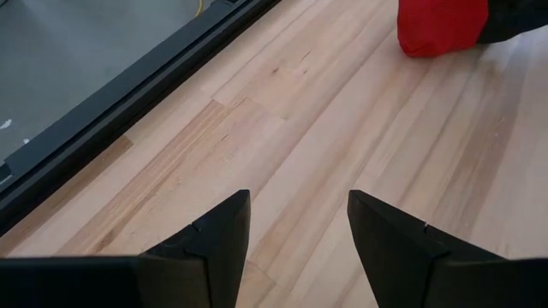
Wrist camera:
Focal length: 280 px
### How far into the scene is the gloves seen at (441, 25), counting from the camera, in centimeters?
approximately 24.6 cm

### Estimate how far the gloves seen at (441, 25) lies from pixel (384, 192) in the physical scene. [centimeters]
approximately 16.3 cm

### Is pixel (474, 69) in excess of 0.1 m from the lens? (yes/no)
yes

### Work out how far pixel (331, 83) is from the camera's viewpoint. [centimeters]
approximately 27.0 cm

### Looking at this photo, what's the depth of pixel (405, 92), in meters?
approximately 0.262 m

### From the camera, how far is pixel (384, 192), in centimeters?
approximately 21.5 cm

